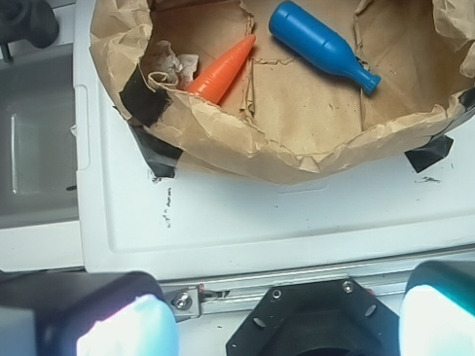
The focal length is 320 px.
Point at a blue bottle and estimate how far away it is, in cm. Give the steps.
Pixel: (293, 25)
Edge pixels: (273, 11), (376, 85)
Apparent span = √((376 - 273)² + (85 - 11)²) = 127 px
Actual span ≈ 11.0 cm
Depth = focal length × actual span / apparent span = 320 × 11.0 / 127 = 27.7 cm
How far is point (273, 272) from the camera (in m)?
0.285
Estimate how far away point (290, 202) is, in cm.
28.9
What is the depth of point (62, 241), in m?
0.310
